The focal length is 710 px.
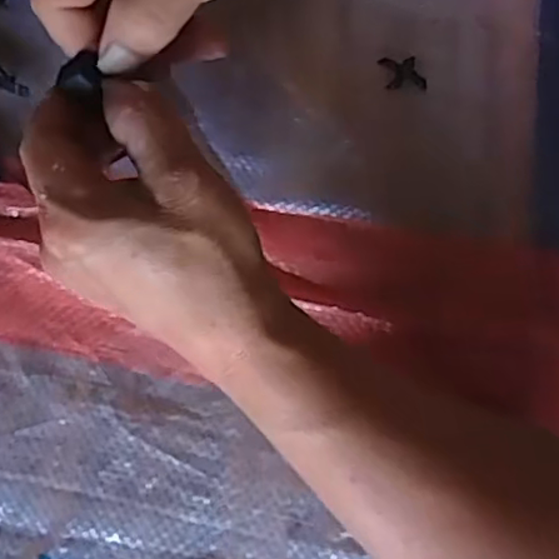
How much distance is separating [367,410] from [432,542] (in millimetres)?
53

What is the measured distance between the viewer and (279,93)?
359mm

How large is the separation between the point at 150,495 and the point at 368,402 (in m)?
0.138

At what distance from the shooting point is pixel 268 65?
1.183 feet

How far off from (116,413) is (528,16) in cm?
29.7

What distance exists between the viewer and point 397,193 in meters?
0.357

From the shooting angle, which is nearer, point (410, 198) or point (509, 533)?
point (509, 533)

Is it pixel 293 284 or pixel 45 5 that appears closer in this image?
pixel 45 5

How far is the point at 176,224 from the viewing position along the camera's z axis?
0.829 ft

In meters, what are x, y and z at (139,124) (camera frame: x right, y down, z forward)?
(-0.052, -0.058, 0.257)

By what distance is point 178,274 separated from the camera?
10.03 inches

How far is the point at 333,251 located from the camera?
35.9cm

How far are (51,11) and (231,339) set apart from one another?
14.3 cm

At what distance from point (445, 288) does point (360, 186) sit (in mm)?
66

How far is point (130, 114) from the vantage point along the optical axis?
25.9cm

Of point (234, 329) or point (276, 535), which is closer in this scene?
point (234, 329)

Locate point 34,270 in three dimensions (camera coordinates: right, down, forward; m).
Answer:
(-0.124, -0.006, 0.365)

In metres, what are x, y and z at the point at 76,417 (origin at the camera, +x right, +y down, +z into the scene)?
(-0.099, 0.065, 0.362)

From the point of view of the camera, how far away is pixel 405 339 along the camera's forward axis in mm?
349

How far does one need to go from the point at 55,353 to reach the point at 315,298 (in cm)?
13.3

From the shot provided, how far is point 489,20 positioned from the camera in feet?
1.200
